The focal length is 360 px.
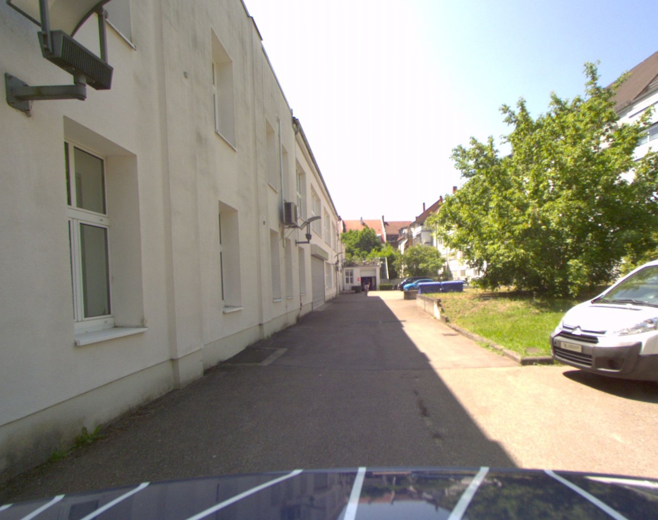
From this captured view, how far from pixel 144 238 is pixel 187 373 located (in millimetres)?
2173

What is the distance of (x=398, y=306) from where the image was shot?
1831 centimetres

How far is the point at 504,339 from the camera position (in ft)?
24.5

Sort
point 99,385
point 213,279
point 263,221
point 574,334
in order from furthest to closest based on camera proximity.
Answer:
point 263,221 > point 213,279 > point 574,334 > point 99,385

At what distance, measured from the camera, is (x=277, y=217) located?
12.8 m

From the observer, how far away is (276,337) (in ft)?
36.8

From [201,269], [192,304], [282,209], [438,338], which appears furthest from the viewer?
[282,209]

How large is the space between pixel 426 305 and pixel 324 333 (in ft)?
20.9

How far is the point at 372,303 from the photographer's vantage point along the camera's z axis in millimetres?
22663

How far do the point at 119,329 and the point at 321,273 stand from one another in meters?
19.7

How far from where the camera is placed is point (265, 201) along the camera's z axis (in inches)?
425

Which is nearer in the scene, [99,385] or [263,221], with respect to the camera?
[99,385]

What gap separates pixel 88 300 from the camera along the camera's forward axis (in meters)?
4.97

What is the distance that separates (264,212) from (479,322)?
22.8 feet

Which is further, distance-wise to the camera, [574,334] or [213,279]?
[213,279]

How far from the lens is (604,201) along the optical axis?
10.8 meters

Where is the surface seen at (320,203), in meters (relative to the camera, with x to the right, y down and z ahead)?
(-0.50, -3.96, 26.44)

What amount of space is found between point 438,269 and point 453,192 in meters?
51.6

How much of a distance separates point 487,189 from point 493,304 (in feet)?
18.7

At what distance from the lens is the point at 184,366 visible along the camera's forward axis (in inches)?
226

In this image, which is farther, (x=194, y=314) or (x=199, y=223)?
(x=199, y=223)

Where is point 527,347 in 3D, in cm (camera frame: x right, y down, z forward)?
(372, 163, 634)

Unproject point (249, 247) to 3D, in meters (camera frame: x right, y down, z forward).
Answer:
(-1.98, -0.29, 9.47)
